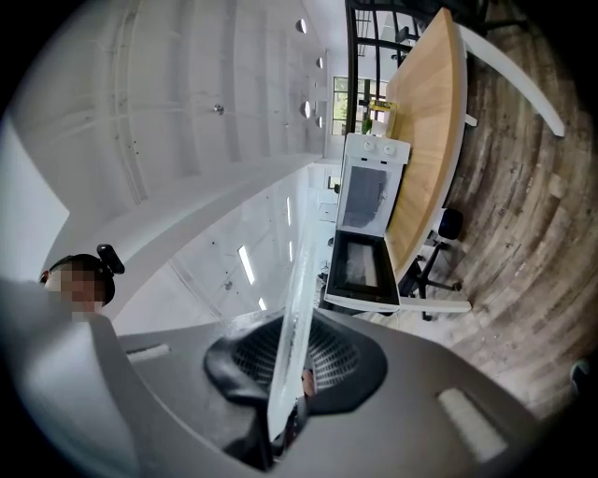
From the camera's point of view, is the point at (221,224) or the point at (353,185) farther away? the point at (221,224)
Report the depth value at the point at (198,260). 2.54 m
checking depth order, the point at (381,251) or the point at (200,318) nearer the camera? the point at (381,251)
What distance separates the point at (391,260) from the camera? 0.52 m
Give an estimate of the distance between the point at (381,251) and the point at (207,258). 3.28 m
